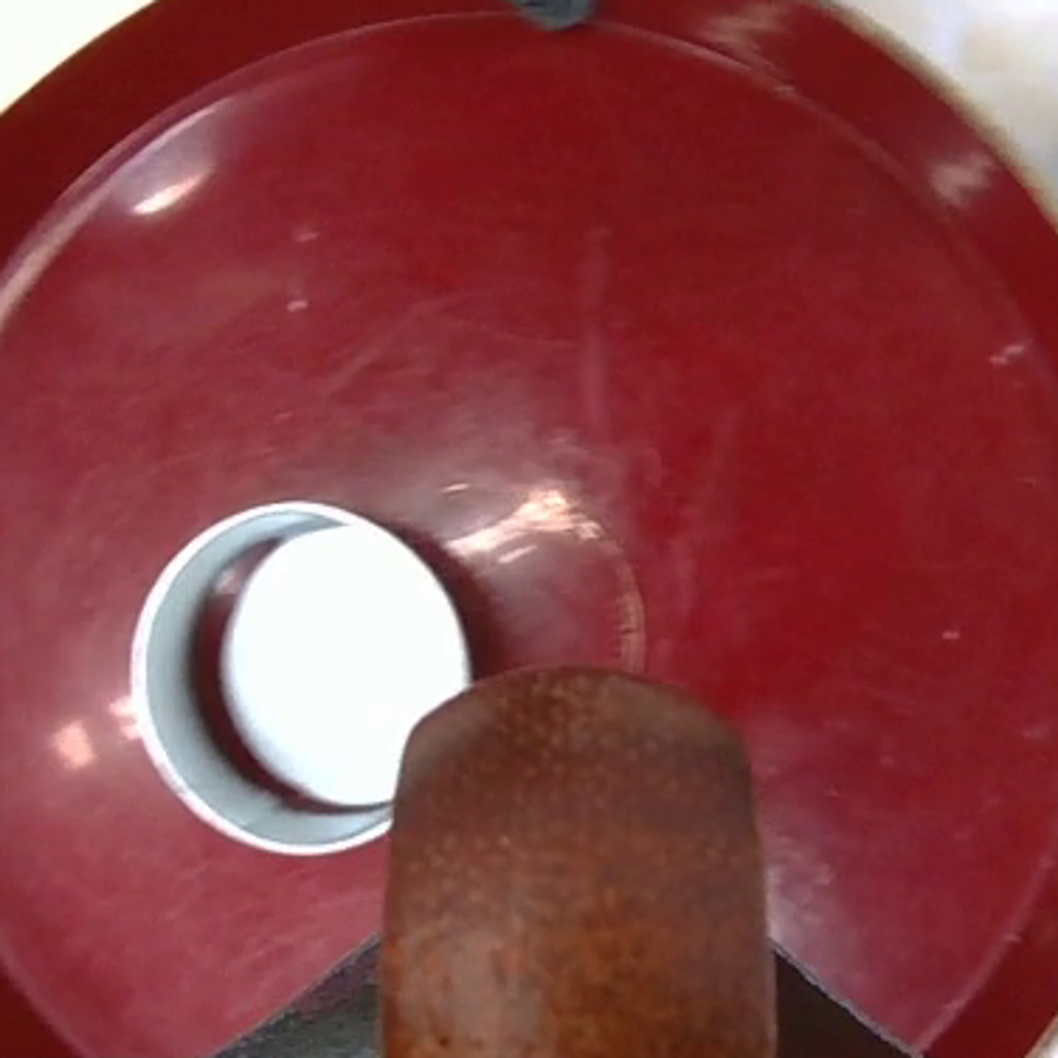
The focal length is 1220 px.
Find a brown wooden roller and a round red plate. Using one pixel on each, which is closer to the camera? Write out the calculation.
Brown wooden roller: at (578, 963), depth ≈ 6.2 cm
Round red plate: at (603, 296), depth ≈ 27.5 cm
Depths: 6.2 < 27.5
Closer to the camera: brown wooden roller
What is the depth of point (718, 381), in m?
0.276
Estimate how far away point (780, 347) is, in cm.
27.5
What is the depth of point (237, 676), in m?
0.280
